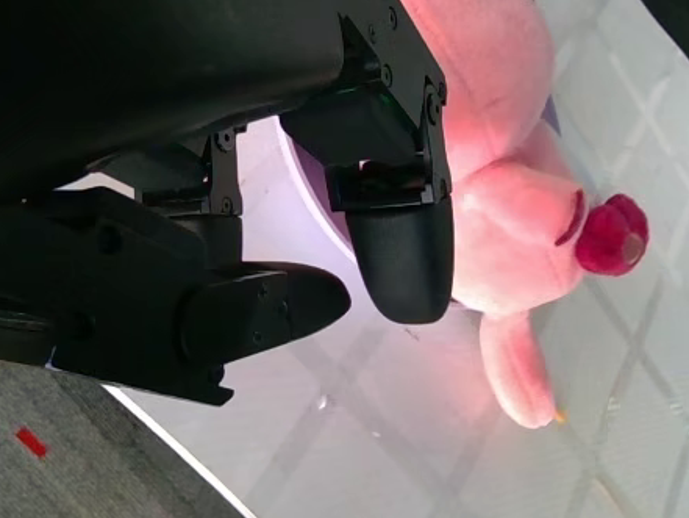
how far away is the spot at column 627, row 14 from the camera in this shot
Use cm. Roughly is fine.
53 centimetres
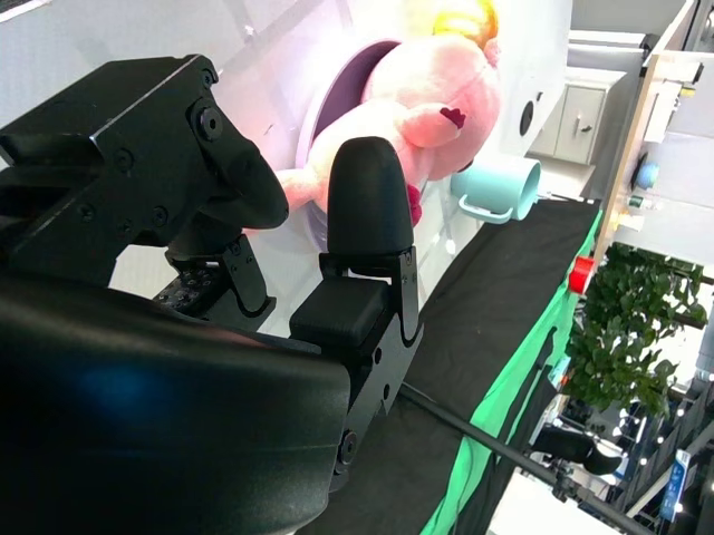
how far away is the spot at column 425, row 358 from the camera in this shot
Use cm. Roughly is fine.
93 centimetres
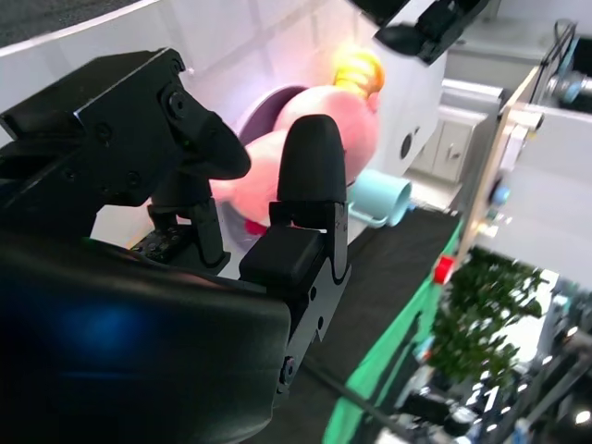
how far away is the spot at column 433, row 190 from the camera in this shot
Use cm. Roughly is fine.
213 centimetres
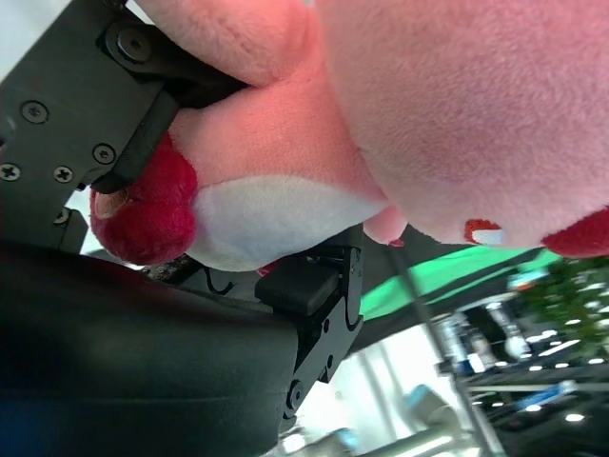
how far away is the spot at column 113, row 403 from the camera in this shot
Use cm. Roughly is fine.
6 centimetres
